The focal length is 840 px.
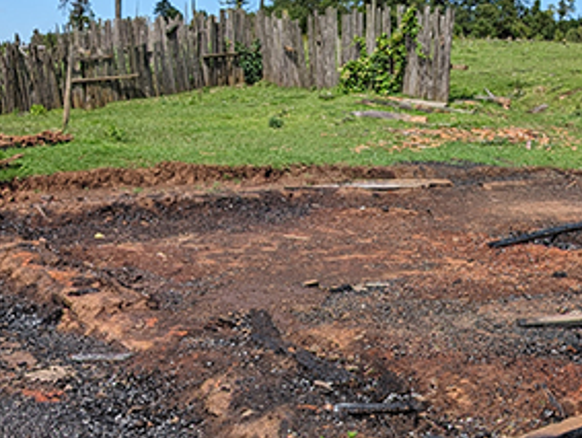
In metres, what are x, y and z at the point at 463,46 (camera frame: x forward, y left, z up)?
(27.84, -5.85, 5.87)

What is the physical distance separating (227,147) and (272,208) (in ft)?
13.1

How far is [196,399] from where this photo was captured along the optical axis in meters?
4.89

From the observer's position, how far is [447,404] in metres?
4.46

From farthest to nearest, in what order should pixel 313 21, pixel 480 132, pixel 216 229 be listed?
pixel 313 21 → pixel 480 132 → pixel 216 229

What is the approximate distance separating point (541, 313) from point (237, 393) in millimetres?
2231

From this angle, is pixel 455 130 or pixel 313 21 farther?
pixel 313 21

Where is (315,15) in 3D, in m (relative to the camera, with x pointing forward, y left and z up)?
(20.74, -0.64, 5.02)

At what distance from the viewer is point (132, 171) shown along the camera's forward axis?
11.8m

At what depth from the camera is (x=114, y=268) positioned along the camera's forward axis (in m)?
7.72

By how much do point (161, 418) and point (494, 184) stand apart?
6.94 meters

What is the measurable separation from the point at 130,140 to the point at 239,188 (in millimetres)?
3926

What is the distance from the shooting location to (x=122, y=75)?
67.0 feet

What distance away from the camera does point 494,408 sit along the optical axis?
14.2ft

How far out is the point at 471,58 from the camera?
23879mm

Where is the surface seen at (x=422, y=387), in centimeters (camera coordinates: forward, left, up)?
(465, -73, -93)

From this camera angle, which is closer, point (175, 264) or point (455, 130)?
point (175, 264)

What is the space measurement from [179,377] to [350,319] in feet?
3.99

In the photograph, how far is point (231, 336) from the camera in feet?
18.7

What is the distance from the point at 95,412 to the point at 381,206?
543 centimetres

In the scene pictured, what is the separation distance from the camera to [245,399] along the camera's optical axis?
15.3 feet

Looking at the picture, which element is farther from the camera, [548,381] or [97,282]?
[97,282]

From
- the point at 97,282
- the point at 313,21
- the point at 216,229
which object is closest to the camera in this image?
the point at 97,282
